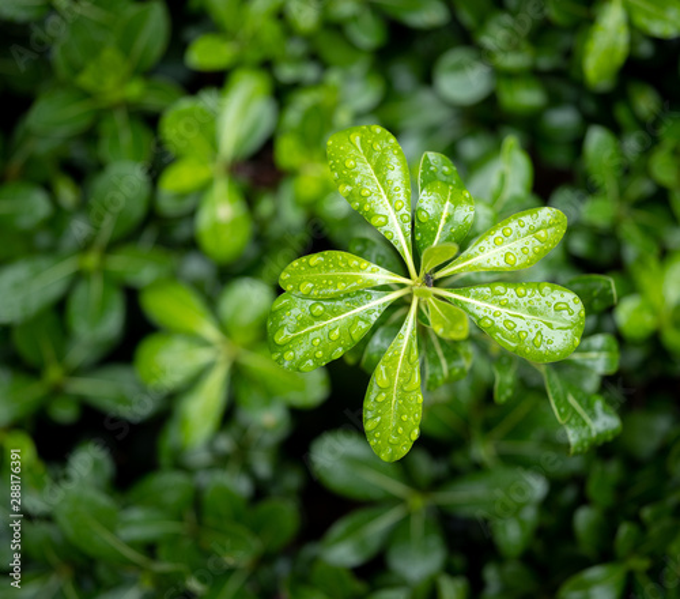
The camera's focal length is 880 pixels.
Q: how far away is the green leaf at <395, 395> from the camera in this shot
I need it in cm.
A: It's 23.6cm away.
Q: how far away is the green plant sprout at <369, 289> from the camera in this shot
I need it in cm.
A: It's 25.4cm away.
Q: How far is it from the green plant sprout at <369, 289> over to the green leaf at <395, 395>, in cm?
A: Looks like 3.5cm.
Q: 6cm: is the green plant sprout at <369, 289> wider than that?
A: Yes.
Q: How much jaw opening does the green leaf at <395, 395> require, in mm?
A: I'd put it at 15mm.
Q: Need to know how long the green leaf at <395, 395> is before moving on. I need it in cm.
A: Maybe 4.4cm.
